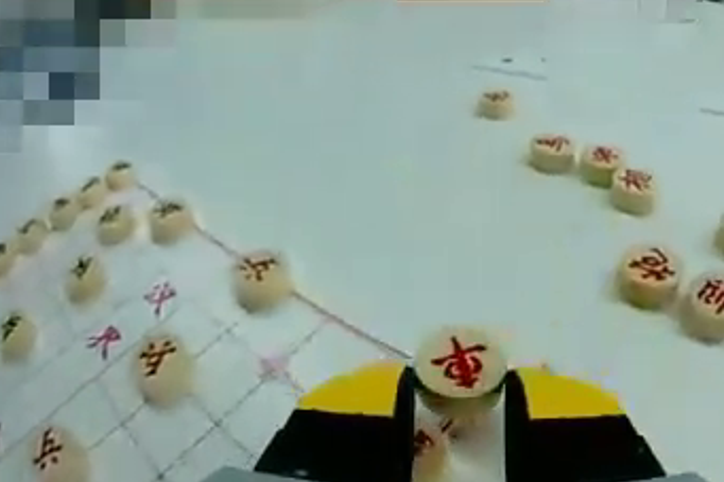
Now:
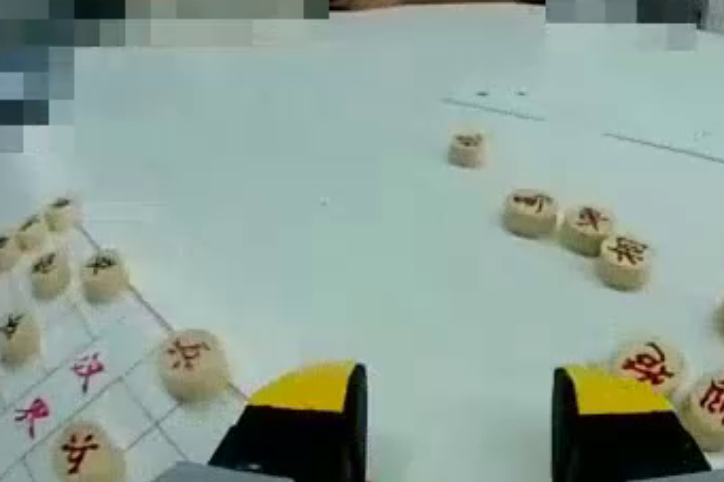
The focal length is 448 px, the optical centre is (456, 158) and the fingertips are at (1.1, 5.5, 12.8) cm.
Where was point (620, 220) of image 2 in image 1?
[628, 156]
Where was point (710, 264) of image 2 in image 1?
[711, 190]
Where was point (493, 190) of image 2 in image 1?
[518, 136]
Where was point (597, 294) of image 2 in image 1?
[609, 217]
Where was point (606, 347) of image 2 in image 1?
[616, 255]
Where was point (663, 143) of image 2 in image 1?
[674, 99]
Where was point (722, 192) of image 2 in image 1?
out of view
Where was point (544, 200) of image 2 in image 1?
[563, 142]
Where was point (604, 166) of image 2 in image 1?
[620, 115]
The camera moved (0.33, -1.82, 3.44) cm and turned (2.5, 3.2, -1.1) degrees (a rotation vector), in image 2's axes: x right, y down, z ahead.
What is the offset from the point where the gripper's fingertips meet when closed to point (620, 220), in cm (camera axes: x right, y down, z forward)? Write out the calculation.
Same point in image 1: (628, 156)
Lens distortion: small
With the camera's turn undone = (628, 156) rotated by (-2.5, -3.2, 1.1) degrees = (600, 178)
Disparity in y = 178 - 220 = -42 px
Pixels from centre = 178 - 158 = 20 px
Depth = (focal length * move down - pixels from centre * move ahead) / disparity = (448 * (-1.82) - 20 * 3.44) / (-42) = (-815.36 - 68.8) / (-42) = -884.16 / (-42) = 21.1 cm
Right of the camera ~ 8.1 cm
Down from the camera ~ 3.1 cm
From the fingertips = (right, down, depth) - fingertips = (8.1, 3.1, 21.1) - (1.1, 5.5, 12.8) = (7.0, -2.4, 8.3) cm
Would the fingertips close on that exact spot? no
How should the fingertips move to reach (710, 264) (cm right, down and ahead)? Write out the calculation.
Same point in image 1: (711, 190)
Lens distortion: too large to triangulate
Depth by eye ~ 18.4 cm
Right of the camera ~ 12.0 cm
Down from the camera ~ 5.0 cm
From the fingertips = (right, down, depth) - fingertips = (12.0, 5.0, 18.4) - (1.1, 5.5, 12.8) = (10.9, -0.5, 5.6) cm
Would the fingertips close on that exact spot? no
